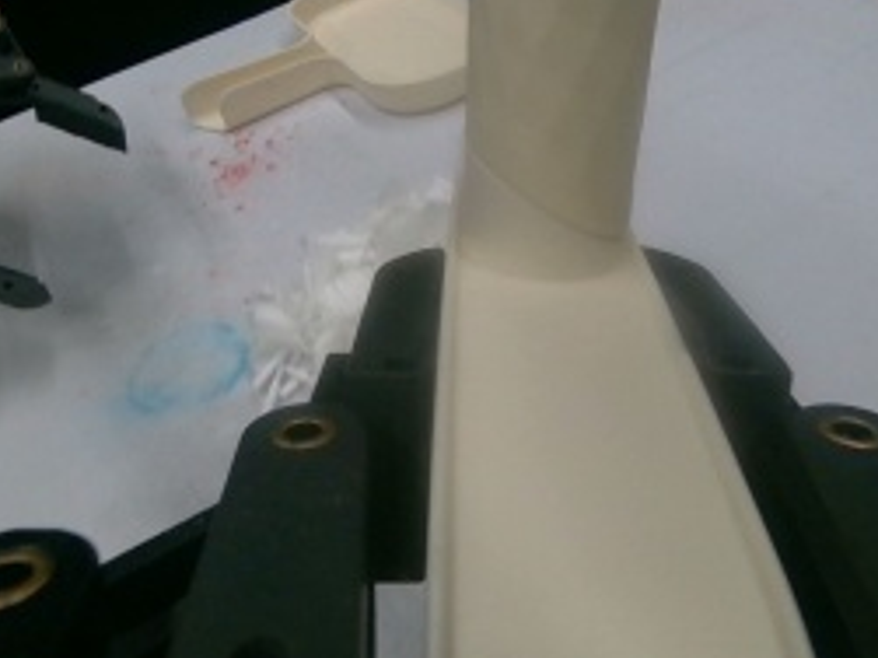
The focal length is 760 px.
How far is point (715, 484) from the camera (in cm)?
7.0
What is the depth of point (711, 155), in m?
0.328
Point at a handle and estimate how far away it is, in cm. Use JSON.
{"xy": [243, 92], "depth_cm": 40.8}
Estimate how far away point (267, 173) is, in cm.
37.9
